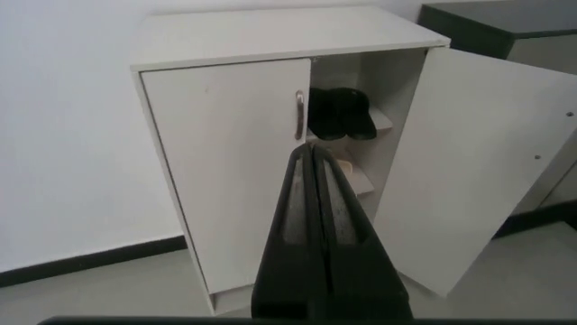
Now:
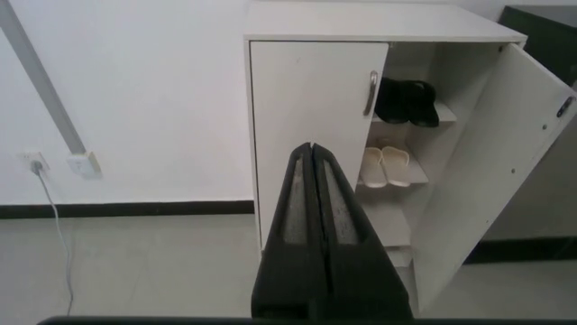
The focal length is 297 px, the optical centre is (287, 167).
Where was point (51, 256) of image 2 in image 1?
out of view
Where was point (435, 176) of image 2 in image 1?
[381, 184]
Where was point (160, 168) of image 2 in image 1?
[74, 217]
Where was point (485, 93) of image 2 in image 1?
[418, 99]
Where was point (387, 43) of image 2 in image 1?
[309, 59]
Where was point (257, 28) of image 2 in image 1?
[149, 54]
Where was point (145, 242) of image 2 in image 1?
[69, 306]
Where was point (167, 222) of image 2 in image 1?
[95, 275]
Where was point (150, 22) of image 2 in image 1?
[19, 48]
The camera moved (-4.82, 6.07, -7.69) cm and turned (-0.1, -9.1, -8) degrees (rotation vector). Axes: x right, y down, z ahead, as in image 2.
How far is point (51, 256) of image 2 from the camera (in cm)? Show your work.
Match in image 1: out of view, so can't triangulate
Estimated depth ≈ 101.1 cm
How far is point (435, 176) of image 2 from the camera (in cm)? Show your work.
Match in image 1: (381, 184)
Lens distortion: small
Corrected for the turn = (381, 184) rotated by (0.1, 9.1, 8) degrees = (432, 202)
Disparity in y = 202 - 176 = 26 px
Pixels from centre = 202 - 167 = 35 px
Depth = (focal length × move down - pixels from centre × move ahead) / disparity = (297 × 6.07 - 35 × (-7.69)) / 26 = (1802.79 - (-269.15)) / 26 = 2071.94 / 26 = 79.7 cm
